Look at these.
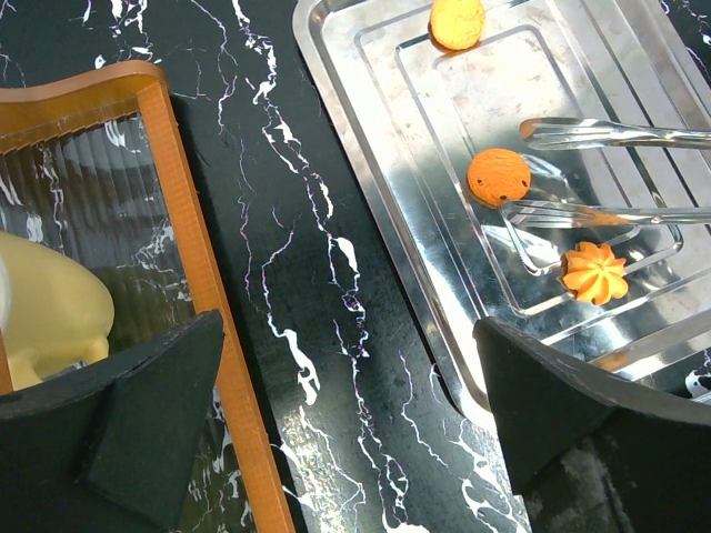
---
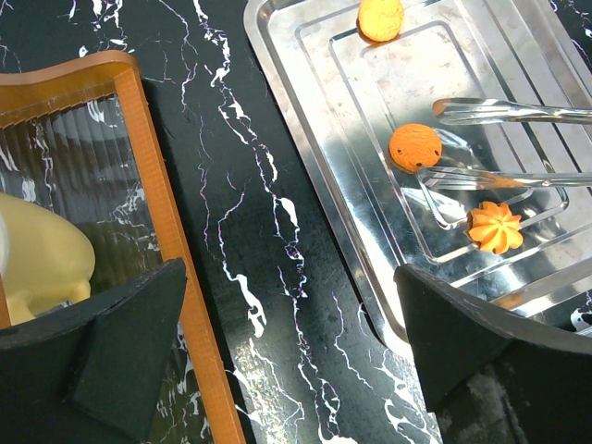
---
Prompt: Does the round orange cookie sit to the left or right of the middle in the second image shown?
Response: right

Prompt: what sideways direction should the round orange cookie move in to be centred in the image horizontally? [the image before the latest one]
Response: left

